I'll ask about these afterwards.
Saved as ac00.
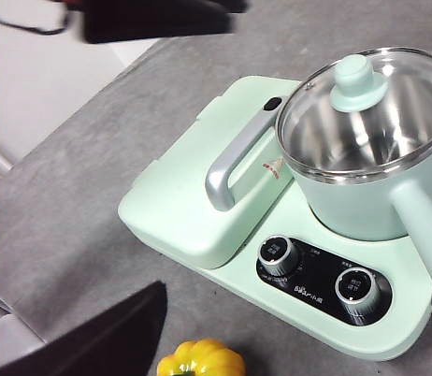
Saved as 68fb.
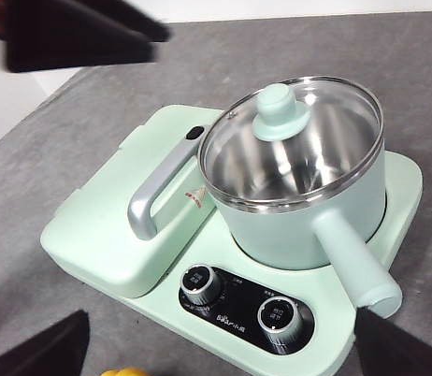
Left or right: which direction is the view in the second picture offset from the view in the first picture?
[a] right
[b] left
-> [a]
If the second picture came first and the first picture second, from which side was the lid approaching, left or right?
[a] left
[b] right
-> [a]
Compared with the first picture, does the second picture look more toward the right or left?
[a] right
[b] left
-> [a]
